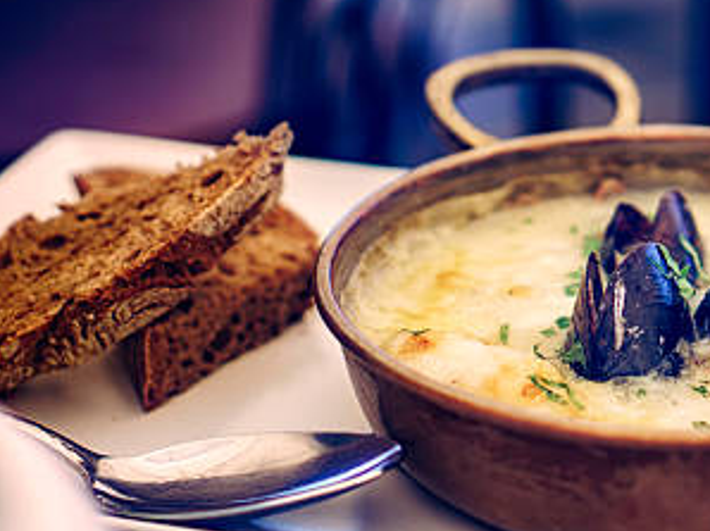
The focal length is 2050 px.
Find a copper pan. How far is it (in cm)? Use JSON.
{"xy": [694, 465], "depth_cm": 36.6}
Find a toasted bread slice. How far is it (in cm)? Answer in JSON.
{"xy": [89, 270], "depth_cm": 45.1}
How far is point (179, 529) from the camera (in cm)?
39.4
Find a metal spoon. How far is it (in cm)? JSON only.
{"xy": [225, 475], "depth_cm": 40.5}
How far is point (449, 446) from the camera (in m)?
0.389
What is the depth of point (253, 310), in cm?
47.4
